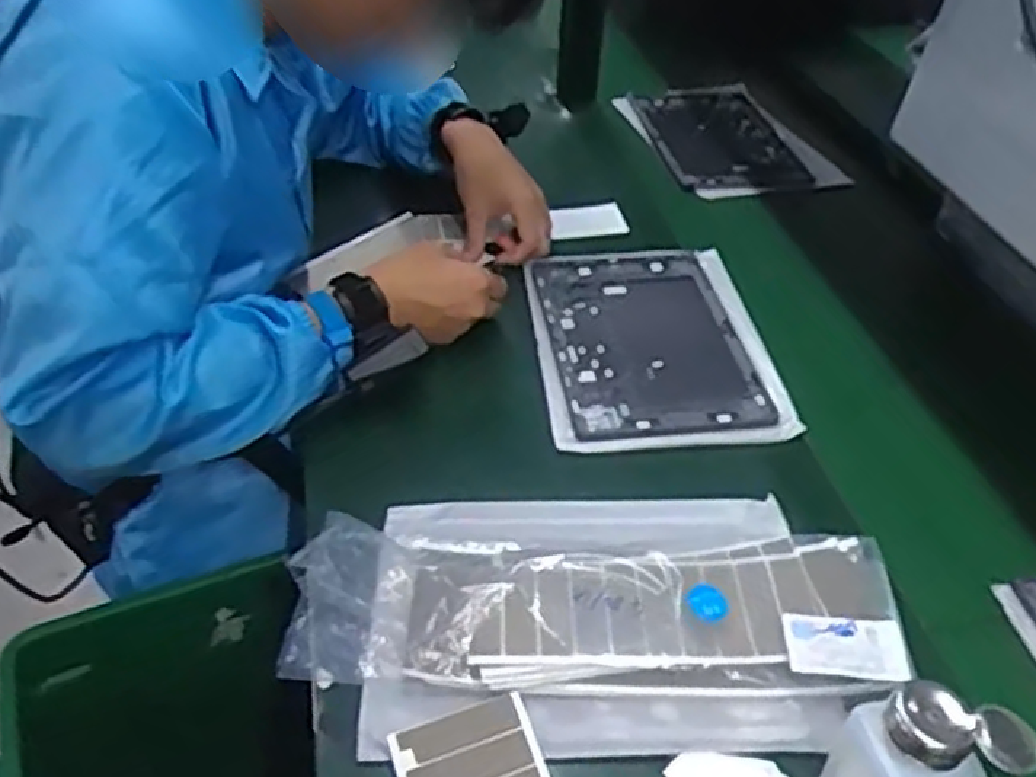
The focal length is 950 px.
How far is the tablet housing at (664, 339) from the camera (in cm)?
84.7
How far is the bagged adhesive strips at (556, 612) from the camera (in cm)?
60.8
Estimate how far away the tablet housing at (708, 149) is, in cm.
118.6
